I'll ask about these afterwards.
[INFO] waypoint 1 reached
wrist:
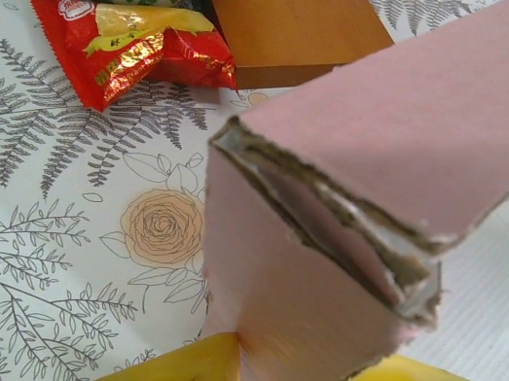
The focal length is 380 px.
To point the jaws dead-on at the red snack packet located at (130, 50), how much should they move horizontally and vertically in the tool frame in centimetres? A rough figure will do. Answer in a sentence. 7 centimeters left and 6 centimeters up should do it.
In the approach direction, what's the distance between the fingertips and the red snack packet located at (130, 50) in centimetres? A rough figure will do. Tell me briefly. Roughly 12 centimeters ahead of the tips.
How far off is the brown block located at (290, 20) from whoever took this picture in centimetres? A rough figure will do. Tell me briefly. Maybe 24 centimeters.
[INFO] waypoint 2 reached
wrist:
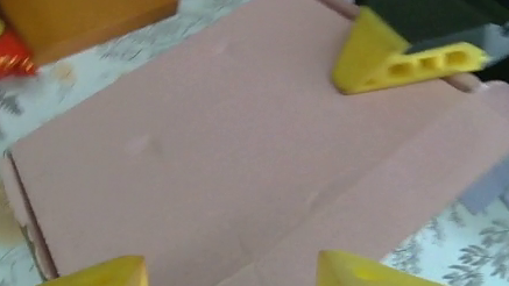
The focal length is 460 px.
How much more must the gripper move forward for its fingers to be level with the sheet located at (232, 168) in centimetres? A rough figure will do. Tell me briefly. 10 centimeters along the approach axis.
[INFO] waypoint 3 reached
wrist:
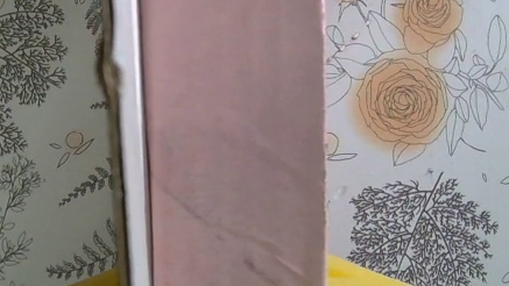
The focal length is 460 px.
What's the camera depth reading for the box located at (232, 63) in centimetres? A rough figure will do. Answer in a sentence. It's roughly 6 centimeters from the lens.
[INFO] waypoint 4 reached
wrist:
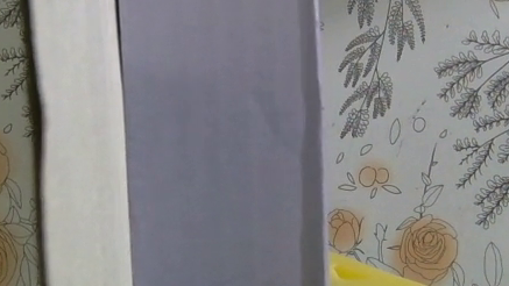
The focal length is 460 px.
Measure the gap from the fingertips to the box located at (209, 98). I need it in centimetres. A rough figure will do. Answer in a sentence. I'd put it at 5 centimeters.
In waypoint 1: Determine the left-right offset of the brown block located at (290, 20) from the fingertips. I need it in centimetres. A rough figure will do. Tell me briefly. Around 1 centimeter right.
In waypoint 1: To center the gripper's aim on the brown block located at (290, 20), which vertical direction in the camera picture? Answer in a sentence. Move the hand up.
